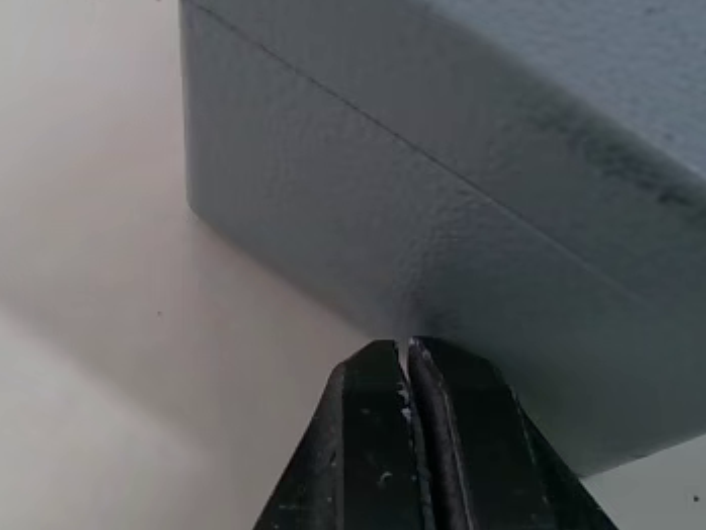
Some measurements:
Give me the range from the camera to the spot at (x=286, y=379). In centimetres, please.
10.7

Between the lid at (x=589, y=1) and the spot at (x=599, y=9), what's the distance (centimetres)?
0.1

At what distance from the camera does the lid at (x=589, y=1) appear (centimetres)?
6.3

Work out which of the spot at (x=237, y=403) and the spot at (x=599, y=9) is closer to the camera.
spot at (x=599, y=9)

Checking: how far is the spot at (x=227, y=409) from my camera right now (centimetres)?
10.4

